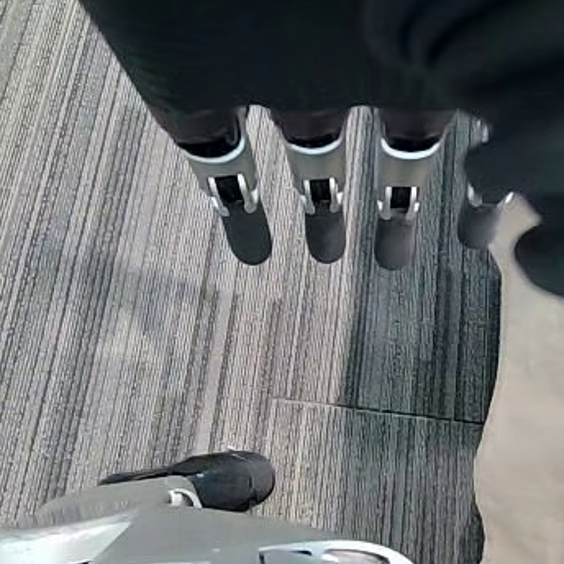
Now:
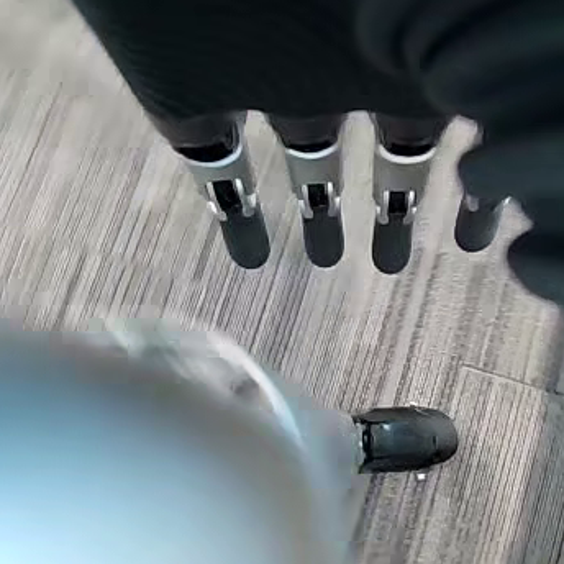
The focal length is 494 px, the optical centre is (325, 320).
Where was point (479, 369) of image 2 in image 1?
[288, 399]
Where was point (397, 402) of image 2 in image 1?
[212, 447]
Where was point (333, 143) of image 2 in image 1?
on the gripper
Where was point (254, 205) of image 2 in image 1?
on the gripper
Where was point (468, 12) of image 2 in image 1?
on the gripper
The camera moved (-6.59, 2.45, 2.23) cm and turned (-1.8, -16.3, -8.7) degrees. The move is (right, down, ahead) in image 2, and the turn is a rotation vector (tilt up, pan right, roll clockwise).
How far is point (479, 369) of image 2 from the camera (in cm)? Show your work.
Match in image 1: (288, 399)
Lens distortion: small
Corrected for the turn = (288, 399) rotated by (1.8, 16.3, 8.7) degrees = (419, 388)
Shift in x = 419 − 479 = -60 px
Pixels from centre = 419 − 325 = 94 px
Depth = (focal length × move right − pixels from centre × move ahead) / shift = (494 × (-6.59) − 94 × 2.23) / (-60) = (-3255.46 − 209.62) / (-60) = -3465.08 / (-60) = 57.8 cm
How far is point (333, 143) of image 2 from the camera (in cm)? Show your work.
Match in image 1: it moves with the camera, so can't triangulate
Depth ≈ 14.3 cm
